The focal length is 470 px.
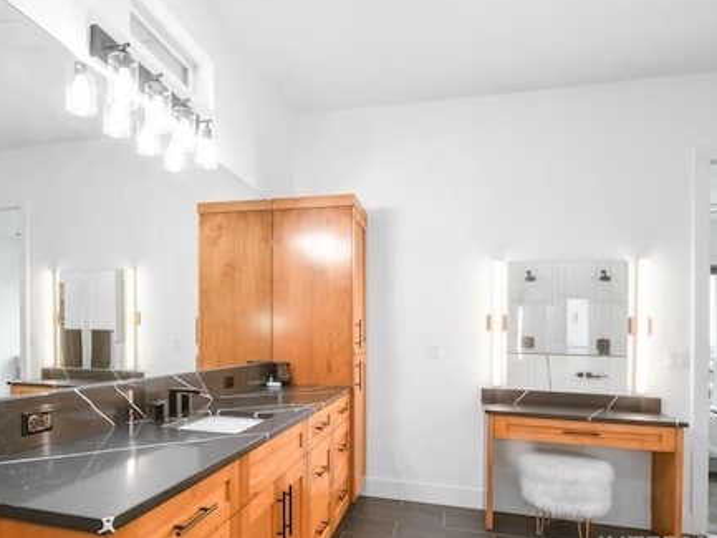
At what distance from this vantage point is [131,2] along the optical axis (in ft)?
6.66

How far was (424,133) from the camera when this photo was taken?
12.2 ft

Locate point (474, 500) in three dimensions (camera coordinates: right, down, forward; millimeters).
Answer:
(821, 1675, 3379)

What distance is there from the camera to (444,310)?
11.7 ft

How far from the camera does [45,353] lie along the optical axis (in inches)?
61.6

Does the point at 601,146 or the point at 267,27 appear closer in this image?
the point at 267,27

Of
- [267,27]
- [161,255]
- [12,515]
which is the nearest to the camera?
[12,515]

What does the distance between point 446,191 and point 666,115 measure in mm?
1483

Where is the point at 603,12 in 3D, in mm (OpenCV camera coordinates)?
(1279, -1348, 2757)

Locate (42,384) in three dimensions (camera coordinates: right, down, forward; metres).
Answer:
(-1.11, 0.41, 1.52)

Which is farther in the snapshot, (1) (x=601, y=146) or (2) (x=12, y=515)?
(1) (x=601, y=146)

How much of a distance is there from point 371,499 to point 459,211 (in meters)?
2.24

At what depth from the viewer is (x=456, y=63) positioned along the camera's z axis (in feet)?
10.5

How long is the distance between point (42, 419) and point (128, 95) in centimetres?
124

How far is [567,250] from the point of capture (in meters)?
3.49

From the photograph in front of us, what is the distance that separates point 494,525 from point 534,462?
523 millimetres

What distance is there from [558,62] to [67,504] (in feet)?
11.4

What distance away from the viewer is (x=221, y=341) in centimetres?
274

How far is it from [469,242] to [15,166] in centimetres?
286

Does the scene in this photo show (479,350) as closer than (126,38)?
No

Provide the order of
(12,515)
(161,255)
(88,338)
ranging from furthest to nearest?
(161,255) > (88,338) > (12,515)

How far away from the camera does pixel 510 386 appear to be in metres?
3.43

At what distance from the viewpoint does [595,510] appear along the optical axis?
2.91 metres
